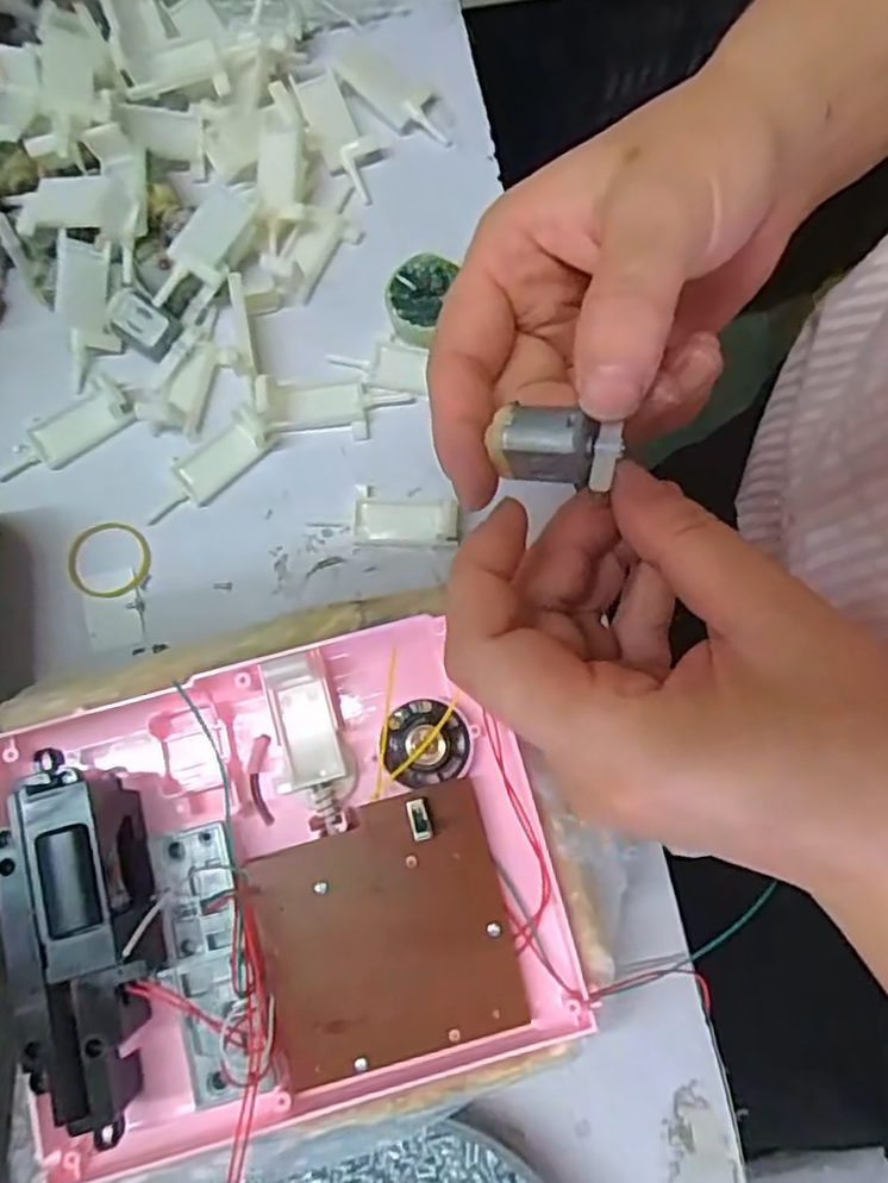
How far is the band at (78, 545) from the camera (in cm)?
29.5
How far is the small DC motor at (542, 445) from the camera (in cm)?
20.2
